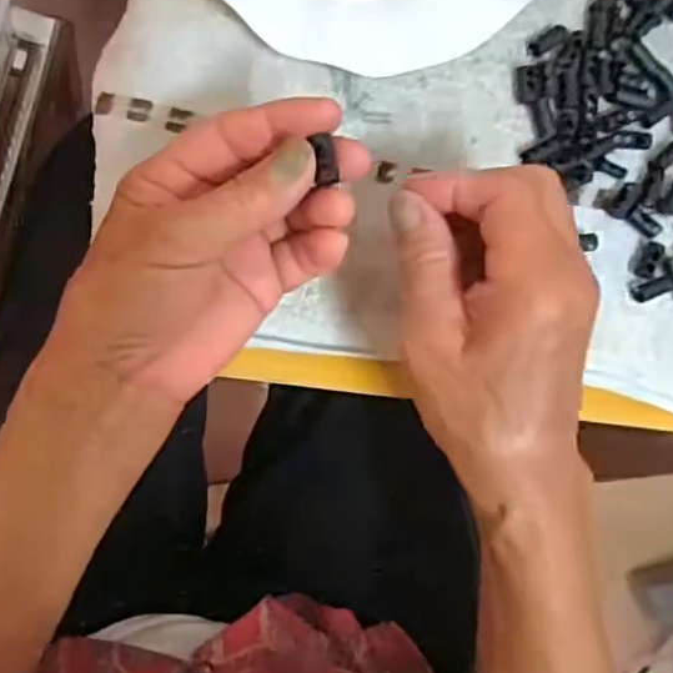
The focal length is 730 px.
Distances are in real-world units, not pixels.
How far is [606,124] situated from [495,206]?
5.46 inches

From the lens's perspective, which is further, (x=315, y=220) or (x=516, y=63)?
(x=516, y=63)

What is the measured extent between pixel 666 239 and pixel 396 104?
15.5cm

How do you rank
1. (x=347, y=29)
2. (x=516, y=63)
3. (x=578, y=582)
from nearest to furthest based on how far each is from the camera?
(x=578, y=582) → (x=347, y=29) → (x=516, y=63)

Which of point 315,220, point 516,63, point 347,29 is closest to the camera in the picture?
point 315,220

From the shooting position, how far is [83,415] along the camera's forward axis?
0.870 ft

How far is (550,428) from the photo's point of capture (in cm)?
29.0

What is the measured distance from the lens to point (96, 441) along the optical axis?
0.273 m

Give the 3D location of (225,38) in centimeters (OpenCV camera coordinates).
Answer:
(-5.2, -14.0, 33.0)

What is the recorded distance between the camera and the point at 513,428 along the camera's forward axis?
0.282 metres

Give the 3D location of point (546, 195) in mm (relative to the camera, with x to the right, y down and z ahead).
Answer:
(78, -54, 291)

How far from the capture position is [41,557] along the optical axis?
0.912ft

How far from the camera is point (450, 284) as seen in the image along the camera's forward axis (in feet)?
0.953

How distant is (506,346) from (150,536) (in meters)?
0.299

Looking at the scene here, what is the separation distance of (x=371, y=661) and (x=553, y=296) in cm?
23.7

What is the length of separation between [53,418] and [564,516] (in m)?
0.199

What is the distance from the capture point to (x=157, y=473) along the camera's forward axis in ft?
1.562

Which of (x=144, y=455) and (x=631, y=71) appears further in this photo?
(x=631, y=71)

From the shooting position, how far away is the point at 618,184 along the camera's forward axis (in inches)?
15.39

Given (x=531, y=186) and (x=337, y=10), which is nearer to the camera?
(x=531, y=186)

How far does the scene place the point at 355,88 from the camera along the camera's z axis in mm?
352

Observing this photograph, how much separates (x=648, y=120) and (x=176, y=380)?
278mm

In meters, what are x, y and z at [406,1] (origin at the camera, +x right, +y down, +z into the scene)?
(0.032, -0.160, 0.349)
